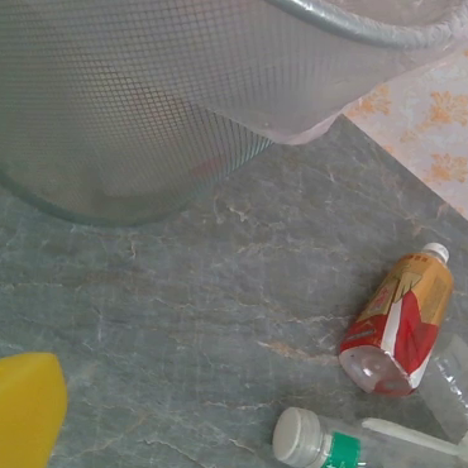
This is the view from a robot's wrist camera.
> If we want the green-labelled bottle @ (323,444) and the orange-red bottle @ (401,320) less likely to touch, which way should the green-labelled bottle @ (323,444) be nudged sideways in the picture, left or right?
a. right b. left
b
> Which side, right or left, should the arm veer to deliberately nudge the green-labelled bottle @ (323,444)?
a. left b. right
b
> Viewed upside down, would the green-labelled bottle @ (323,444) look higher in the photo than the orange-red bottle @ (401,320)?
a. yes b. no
a
